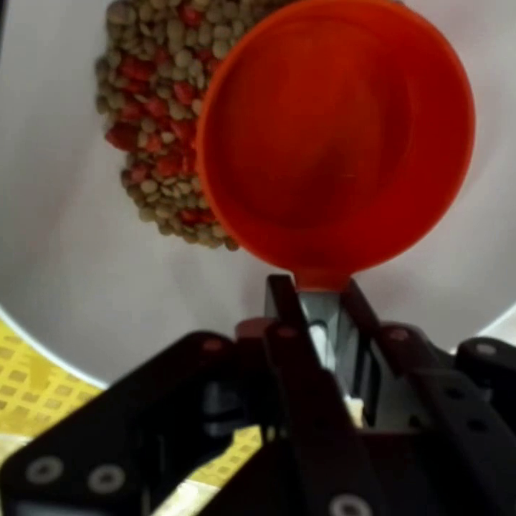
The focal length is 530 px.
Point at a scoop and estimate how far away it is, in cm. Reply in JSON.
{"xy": [337, 122], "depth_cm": 18.1}
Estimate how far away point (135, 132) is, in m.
0.166
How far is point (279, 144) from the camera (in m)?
0.183
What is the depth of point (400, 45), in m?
0.158
